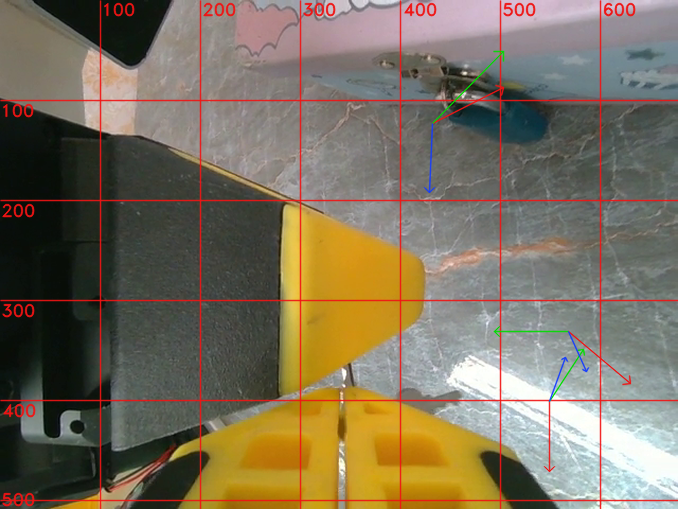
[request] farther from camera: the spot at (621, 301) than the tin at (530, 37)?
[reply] Yes
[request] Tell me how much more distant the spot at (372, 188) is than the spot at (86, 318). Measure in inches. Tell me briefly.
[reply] 5.1 in more distance.
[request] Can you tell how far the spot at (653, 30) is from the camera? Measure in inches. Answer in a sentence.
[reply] That's 2.7 in.
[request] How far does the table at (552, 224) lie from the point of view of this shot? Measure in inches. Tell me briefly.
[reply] Approximately 5.7 in.
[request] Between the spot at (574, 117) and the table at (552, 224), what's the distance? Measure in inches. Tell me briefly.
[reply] About 1.4 in.
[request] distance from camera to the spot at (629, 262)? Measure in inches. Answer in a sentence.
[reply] The spot at (629, 262) sits about 5.0 in away.
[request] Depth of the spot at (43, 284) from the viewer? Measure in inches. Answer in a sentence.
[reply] The depth is 3.1 in.
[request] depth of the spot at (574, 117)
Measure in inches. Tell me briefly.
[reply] Roughly 5.4 in from the viewpoint.
